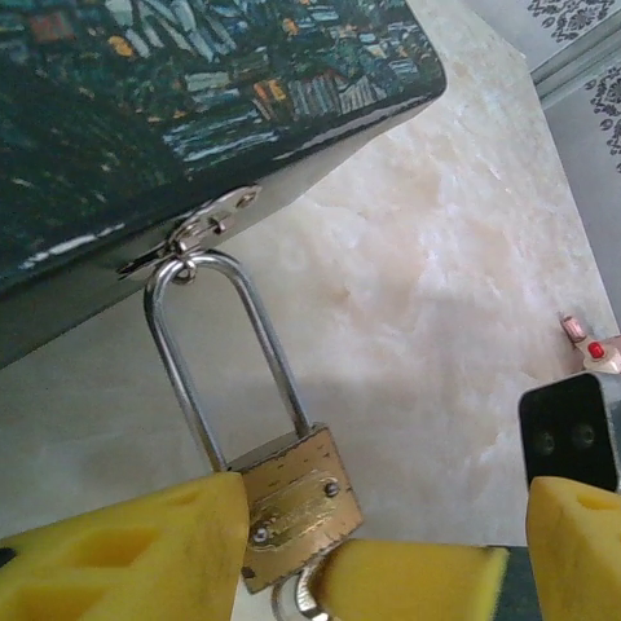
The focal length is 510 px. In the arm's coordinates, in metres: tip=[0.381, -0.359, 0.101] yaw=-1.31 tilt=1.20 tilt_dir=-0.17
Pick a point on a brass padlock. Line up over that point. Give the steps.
Brass padlock: at (289, 498)
Where the gripper would land: (276, 521)
Offset right in the picture ≈ 0.002 m
Offset up in the picture ≈ 0.005 m
Picture right, in the arm's axes = (cos(yaw), sin(yaw)) = (cos(-1.31), sin(-1.31)) = (0.258, -0.966)
Picture up, in the arm's axes = (-sin(yaw), cos(yaw)) = (0.966, 0.258)
Move = offset right * picture right + offset up * picture up = 0.002 * (0.258, -0.966) + 0.005 * (0.966, 0.258) = (0.005, -0.001) m
Goal = tip + move = (0.381, -0.359) + (0.005, -0.001) = (0.386, -0.360) m
Distance to move = sqrt(0.005^2 + (-0.001)^2) = 0.005 m
Lined up before moving (within 0.02 m)? 0.005 < 0.02, so yes
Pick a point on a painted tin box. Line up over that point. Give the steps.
Painted tin box: at (172, 117)
Where the gripper would land: (276, 521)
Offset right in the picture ≈ -0.056 m
Offset up in the picture ≈ 0.052 m
Picture right, in the arm's axes = (cos(yaw), sin(yaw)) = (cos(-1.31), sin(-1.31)) = (0.258, -0.966)
Picture up, in the arm's axes = (-sin(yaw), cos(yaw)) = (0.966, 0.258)
Move = offset right * picture right + offset up * picture up = -0.056 * (0.258, -0.966) + 0.052 * (0.966, 0.258) = (0.036, 0.068) m
Goal = tip + move = (0.381, -0.359) + (0.036, 0.068) = (0.417, -0.291) m
Distance to move = sqrt(0.036^2 + 0.068^2) = 0.077 m
Lined up before moving (within 0.02 m)? 0.077 >= 0.02, so no
